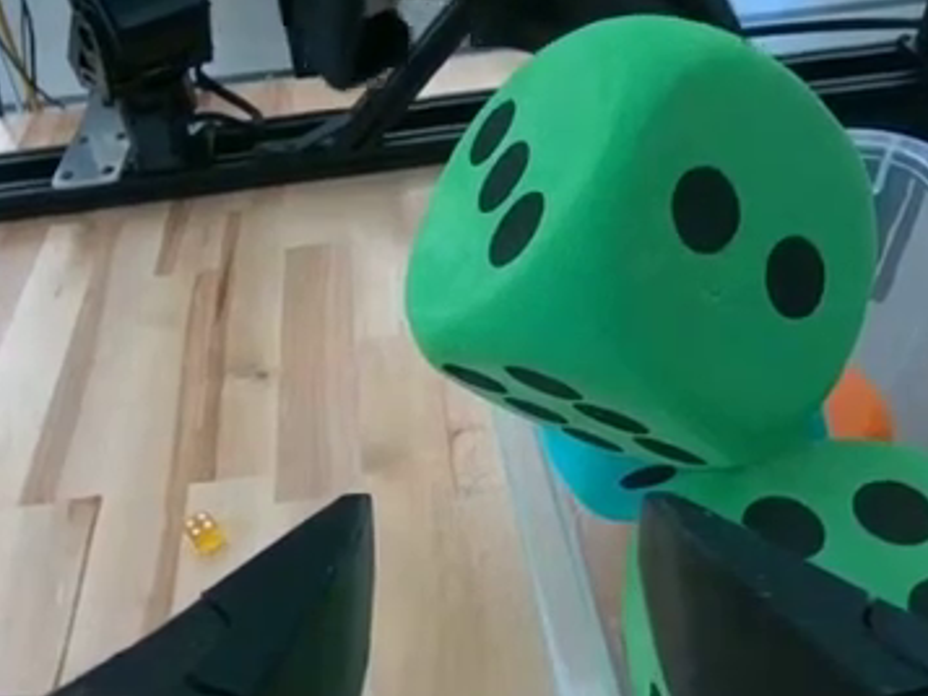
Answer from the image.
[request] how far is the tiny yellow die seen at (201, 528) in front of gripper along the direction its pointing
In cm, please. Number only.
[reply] 25.3
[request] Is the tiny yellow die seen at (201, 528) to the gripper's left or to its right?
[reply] left
